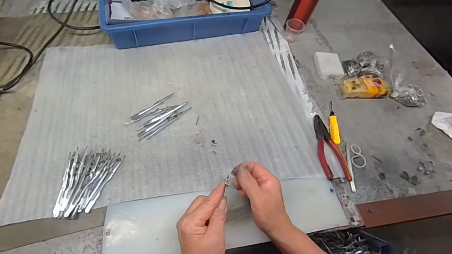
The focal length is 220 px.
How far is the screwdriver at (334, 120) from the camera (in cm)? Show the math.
Opposite edges: (329, 102), (338, 145)
True size across the view ≈ 10.1 cm
Size in pixels = √((338 − 329)² + (145 − 102)²) = 44 px
Distance = focal length × true size / size in pixels = 220 × 10.1 / 44 = 50.5 cm
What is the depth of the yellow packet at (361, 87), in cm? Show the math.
Opposite edges: (339, 87), (388, 87)
True size across the view ≈ 12.4 cm
Size in pixels = 388 − 339 = 49 px
Distance = focal length × true size / size in pixels = 220 × 12.4 / 49 = 55.7 cm
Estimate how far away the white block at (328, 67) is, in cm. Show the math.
Opposite edges: (314, 65), (341, 65)
True size across the view ≈ 7.4 cm
Size in pixels = 341 − 314 = 27 px
Distance = focal length × true size / size in pixels = 220 × 7.4 / 27 = 60.3 cm
